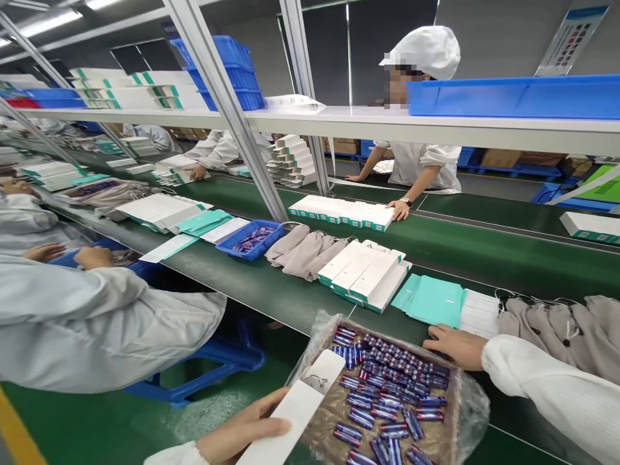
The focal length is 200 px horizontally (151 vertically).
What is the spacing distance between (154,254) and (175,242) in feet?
0.254

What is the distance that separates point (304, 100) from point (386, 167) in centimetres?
109.1

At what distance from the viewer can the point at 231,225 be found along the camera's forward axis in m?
0.887

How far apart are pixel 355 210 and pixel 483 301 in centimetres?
59.3

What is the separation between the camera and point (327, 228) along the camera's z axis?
0.880 meters

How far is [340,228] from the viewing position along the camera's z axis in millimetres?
839

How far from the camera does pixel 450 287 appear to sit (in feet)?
1.527

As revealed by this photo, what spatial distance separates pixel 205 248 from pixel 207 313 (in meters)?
0.309

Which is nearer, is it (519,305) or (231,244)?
(519,305)

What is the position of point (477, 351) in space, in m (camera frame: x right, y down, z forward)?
(0.292, 0.278, 0.300)

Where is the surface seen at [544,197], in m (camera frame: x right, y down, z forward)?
(1.780, -0.353, 1.156)

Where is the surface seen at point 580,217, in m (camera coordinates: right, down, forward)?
(1.048, -0.076, 0.559)

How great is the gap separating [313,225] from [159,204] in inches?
26.35

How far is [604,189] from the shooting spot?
91.5 cm

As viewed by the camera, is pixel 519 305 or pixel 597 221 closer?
pixel 519 305

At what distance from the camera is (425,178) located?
78.1 centimetres

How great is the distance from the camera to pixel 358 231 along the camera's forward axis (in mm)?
803

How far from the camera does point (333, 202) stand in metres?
0.917

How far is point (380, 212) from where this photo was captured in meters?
0.792

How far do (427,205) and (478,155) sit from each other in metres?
2.877
